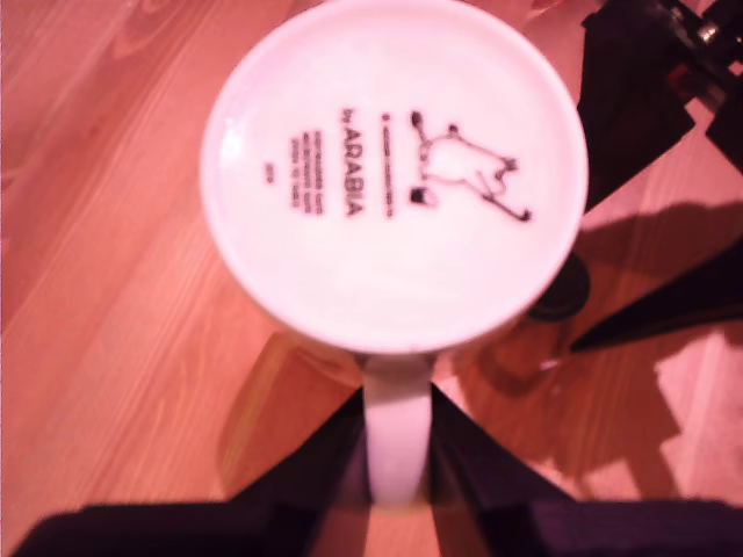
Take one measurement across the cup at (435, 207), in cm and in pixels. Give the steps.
Real span ≈ 6.7 cm
Edge pixels: (269, 311), (578, 119)
Apparent span = √((578 − 269)² + (311 − 119)²) = 364 px
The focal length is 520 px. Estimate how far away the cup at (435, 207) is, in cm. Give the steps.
Depth = focal length × real span ÷ apparent span = 520 × 6.7 ÷ 364 = 9.6 cm
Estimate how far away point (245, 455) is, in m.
0.249
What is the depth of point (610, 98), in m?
0.173
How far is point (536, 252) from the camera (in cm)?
9.4
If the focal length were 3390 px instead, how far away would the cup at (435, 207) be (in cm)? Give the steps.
Depth = focal length × real span ÷ apparent span = 3390 × 6.7 ÷ 364 = 62.4 cm
